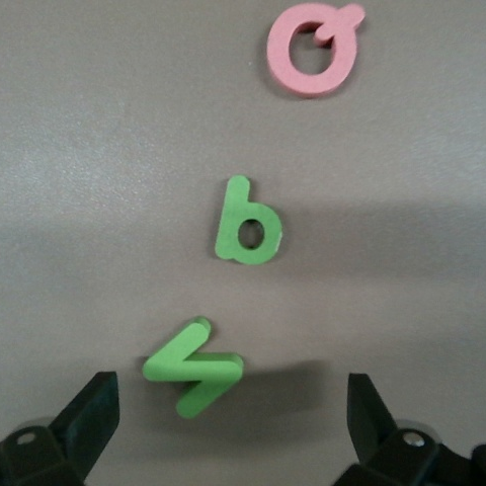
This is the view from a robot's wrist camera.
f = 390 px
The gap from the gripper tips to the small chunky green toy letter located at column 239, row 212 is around 77 mm.
